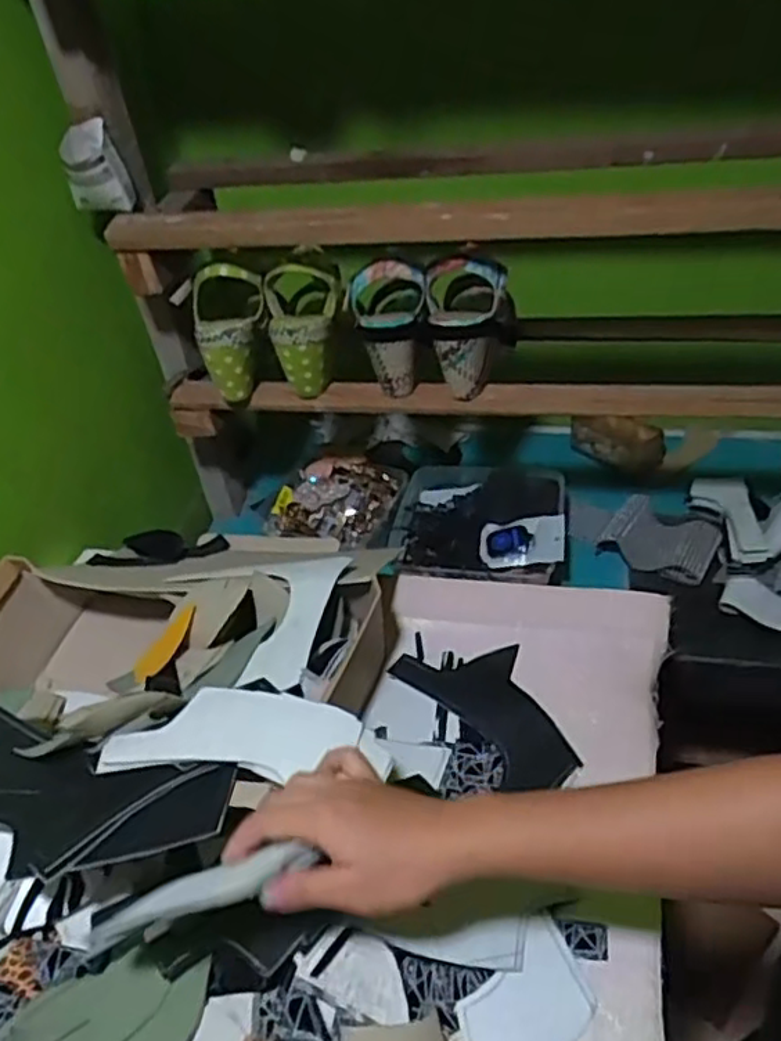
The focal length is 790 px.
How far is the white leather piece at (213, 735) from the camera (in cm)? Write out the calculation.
Endpoints: (122, 734), (356, 745)
Physical span ~ 16.1 cm
Span in the image = sqrt((356 - 122)**2 + (745 - 734)**2) = 234 px
Depth = focal length * physical span / span in the image = 790 * 16.1 / 234 = 54.4 cm
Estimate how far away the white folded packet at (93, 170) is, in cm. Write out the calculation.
Endpoints: (82, 121), (113, 213)
Physical span ~ 9.6 cm
Span in the image = sqrt((113 - 82)**2 + (213 - 121)**2) = 97 px
Depth = focal length * physical span / span in the image = 790 * 9.6 / 97 = 78.2 cm
